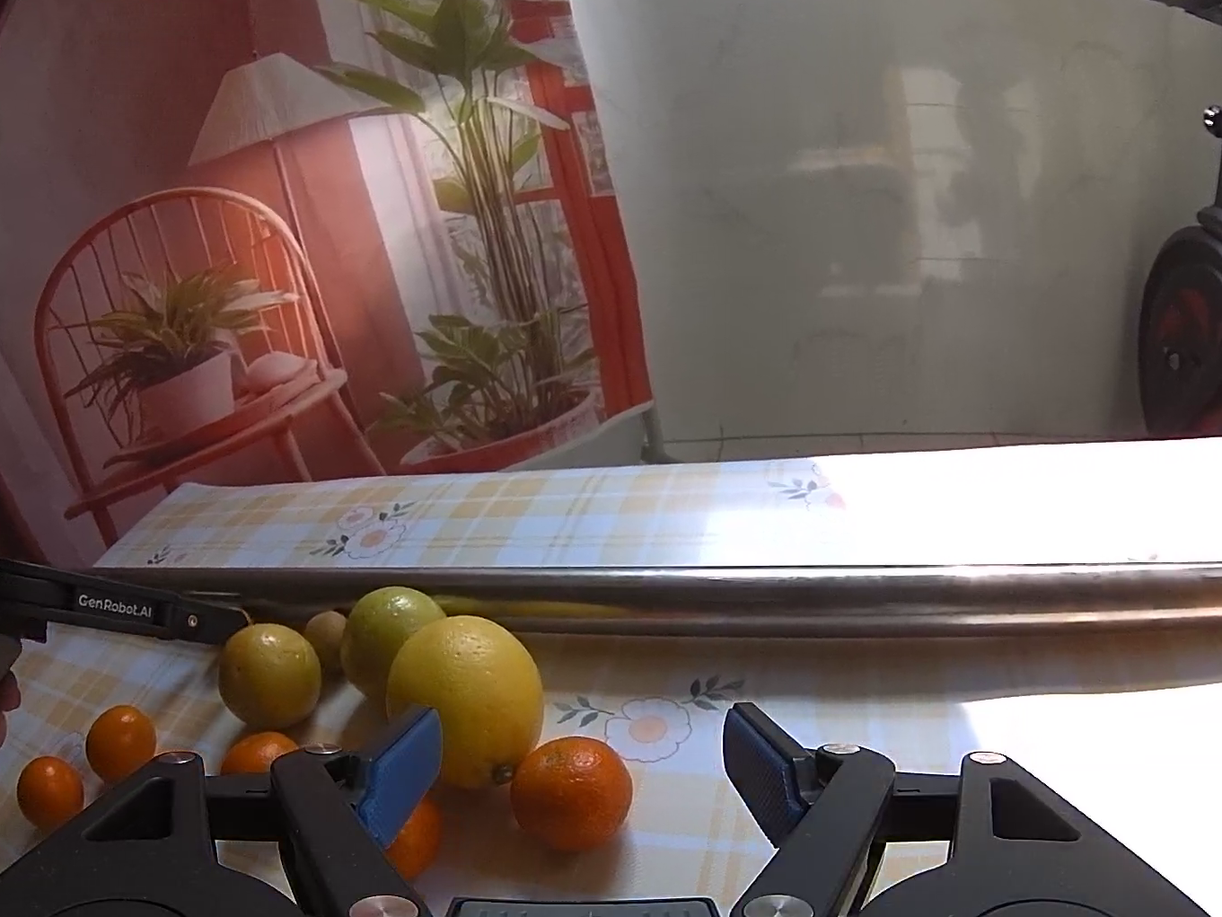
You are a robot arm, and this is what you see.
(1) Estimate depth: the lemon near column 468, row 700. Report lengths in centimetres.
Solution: 20.3 centimetres
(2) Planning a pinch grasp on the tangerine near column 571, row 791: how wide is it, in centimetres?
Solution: 3.6 centimetres
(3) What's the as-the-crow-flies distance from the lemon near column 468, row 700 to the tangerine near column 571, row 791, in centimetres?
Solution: 4.3 centimetres
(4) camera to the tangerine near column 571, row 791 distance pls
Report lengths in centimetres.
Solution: 18.7 centimetres
